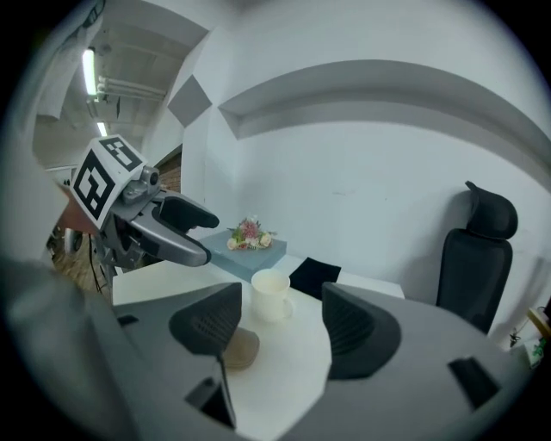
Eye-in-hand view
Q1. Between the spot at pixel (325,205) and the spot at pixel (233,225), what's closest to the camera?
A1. the spot at pixel (325,205)

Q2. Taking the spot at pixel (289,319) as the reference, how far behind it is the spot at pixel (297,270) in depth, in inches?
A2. about 7.6 inches

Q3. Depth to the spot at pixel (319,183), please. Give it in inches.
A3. about 19.8 inches

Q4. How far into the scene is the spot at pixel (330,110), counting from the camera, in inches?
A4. about 16.7 inches

